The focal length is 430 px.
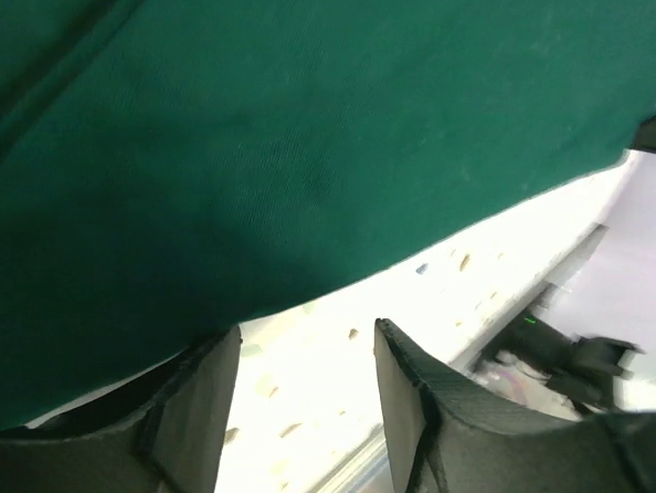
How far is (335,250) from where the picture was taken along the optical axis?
162 millimetres

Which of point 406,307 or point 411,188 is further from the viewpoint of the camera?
point 406,307

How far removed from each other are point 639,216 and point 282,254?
0.755m

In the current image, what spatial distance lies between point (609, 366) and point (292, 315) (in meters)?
0.486

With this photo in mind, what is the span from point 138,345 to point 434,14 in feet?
0.434

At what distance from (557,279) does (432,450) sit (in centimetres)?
67.8

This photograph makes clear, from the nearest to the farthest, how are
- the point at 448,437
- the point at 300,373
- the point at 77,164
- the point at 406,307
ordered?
the point at 448,437 → the point at 77,164 → the point at 300,373 → the point at 406,307

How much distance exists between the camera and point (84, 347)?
0.107m

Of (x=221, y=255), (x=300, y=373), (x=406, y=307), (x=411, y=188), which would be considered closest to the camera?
(x=221, y=255)

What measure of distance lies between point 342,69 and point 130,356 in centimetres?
9.9

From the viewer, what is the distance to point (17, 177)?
3.08 inches

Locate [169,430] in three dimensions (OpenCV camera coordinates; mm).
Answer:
(-29, 34, 79)

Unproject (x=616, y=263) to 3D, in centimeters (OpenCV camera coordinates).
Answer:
(51.0, 3.0, 75.0)

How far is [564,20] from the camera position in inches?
7.78

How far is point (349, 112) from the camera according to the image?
5.10 inches

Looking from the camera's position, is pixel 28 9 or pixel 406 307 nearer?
pixel 28 9

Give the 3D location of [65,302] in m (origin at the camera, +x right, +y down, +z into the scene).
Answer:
(-0.060, 0.013, 0.098)

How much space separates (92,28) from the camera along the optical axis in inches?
2.91

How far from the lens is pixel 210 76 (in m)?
0.093

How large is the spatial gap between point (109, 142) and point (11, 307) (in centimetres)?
4.1

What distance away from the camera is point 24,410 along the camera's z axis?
0.105 meters

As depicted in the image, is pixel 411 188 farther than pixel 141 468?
Yes

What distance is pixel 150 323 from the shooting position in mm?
118
